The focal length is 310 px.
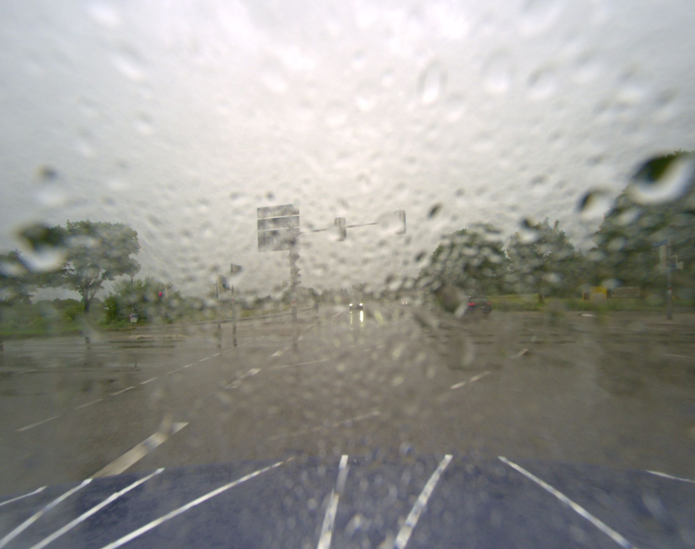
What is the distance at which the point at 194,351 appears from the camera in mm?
10470

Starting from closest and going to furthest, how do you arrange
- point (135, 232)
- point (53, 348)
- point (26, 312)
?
point (53, 348) → point (135, 232) → point (26, 312)

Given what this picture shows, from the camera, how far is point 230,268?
1480cm

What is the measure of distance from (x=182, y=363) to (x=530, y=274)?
36247mm

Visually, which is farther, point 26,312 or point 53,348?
point 26,312

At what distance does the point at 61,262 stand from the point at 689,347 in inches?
1482

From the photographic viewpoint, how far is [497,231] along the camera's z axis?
138ft

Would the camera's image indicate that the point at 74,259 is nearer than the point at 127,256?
Yes

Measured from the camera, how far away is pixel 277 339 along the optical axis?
13.3m

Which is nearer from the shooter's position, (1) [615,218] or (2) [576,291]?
(1) [615,218]

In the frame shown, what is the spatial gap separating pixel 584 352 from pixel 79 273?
34.7 metres

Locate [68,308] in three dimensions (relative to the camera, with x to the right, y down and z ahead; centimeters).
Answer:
(-5728, 703, 6220)

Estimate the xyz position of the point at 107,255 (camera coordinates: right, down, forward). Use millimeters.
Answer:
(-21006, -1573, 26917)

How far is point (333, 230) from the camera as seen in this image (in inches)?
672

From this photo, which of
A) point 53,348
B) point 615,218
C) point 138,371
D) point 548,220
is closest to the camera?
point 138,371

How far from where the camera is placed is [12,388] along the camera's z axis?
6.37 meters

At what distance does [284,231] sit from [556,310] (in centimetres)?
2377

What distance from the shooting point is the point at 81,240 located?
83.0 ft

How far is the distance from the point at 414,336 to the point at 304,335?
4.93 metres

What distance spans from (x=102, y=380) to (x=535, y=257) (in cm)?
3661

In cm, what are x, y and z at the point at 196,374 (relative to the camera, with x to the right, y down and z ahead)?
(-354, 236, 699)

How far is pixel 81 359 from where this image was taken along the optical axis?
9.76m

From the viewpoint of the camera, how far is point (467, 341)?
10.3m
